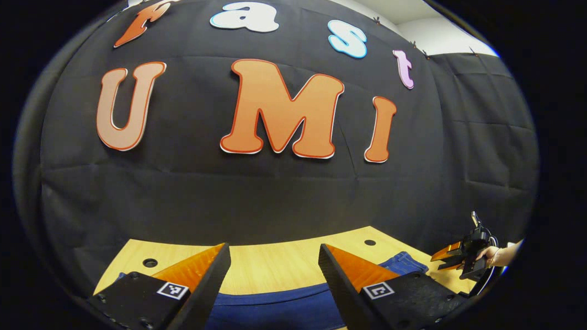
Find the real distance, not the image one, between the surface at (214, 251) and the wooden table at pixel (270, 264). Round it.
Roughly 51 cm
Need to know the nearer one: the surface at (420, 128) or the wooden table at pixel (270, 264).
The wooden table at pixel (270, 264)
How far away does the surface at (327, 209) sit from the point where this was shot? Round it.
Roughly 68 cm
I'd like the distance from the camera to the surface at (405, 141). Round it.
Roughly 74 cm
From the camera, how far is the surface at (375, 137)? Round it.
Roughly 66 cm
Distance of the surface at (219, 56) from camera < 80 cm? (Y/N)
Y
